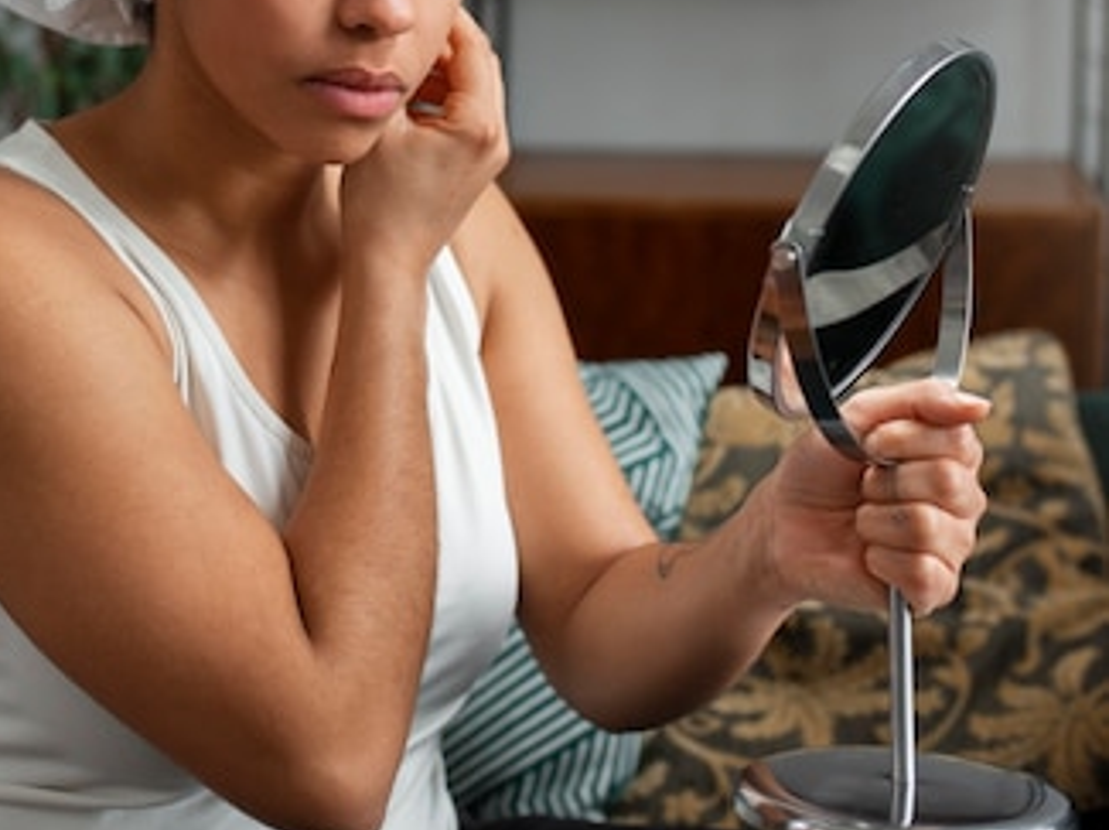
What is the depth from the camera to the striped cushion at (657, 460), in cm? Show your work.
Edge pixels: (628, 363), (528, 816)
Actual size across the view ≈ 33.3 cm
Apparent size = √((628 − 528)² + (816 − 363)²) = 464 px
Focal length ≈ 2440 px
Distance = focal length × actual size / apparent size = 2440 × 33.3 / 464 = 175.1 cm
